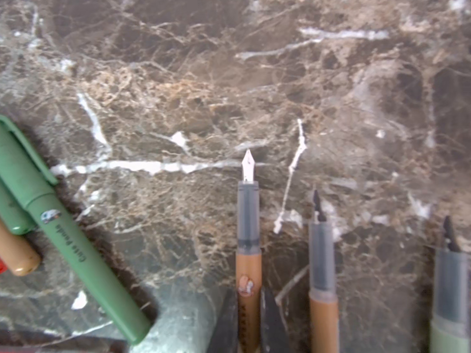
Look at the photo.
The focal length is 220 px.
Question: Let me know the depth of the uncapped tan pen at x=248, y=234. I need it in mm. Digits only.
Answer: 93

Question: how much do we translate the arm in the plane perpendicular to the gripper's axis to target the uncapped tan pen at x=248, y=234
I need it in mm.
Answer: left by 4, up by 20

